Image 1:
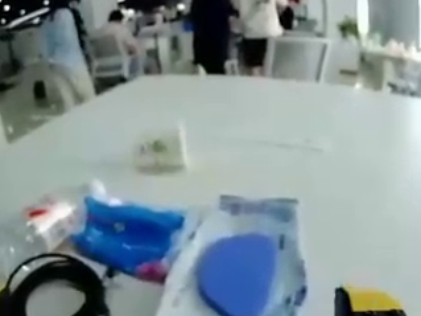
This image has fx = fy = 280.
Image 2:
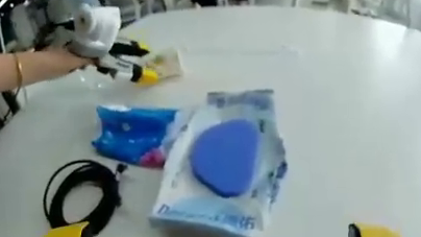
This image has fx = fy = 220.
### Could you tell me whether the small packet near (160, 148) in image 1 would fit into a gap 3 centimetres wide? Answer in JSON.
{"estimate": false}

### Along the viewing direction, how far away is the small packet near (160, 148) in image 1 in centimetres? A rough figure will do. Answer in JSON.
{"estimate_cm": 43}

